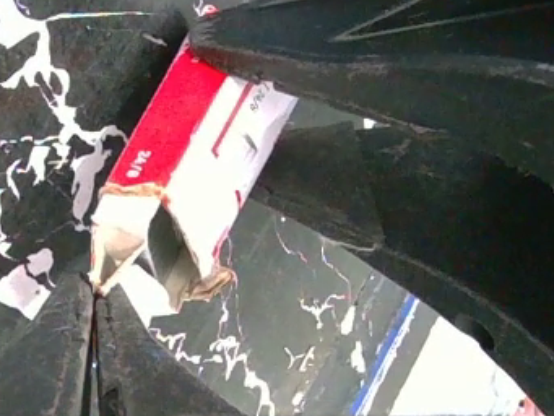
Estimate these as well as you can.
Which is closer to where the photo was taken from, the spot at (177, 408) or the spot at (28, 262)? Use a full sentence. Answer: Weighing the spot at (177, 408) against the spot at (28, 262) for camera distance, the nearer is the spot at (177, 408).
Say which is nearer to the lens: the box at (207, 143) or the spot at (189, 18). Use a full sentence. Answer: From the camera's viewpoint, the closer of the box at (207, 143) and the spot at (189, 18) is the box at (207, 143).
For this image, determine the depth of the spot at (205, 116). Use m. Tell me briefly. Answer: The spot at (205, 116) sits 0.157 m from the camera.
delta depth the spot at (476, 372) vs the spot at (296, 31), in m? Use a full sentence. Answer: In this image, the spot at (476, 372) is behind the spot at (296, 31) by roughly 0.468 m.
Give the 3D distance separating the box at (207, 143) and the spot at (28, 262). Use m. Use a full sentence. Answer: The 3D distance between the box at (207, 143) and the spot at (28, 262) comes to 0.050 m.
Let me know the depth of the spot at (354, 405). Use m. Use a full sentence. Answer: The camera sees the spot at (354, 405) at a depth of 0.394 m.
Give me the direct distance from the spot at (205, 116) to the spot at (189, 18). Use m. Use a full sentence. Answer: The straight-line distance between the spot at (205, 116) and the spot at (189, 18) is 0.043 m.
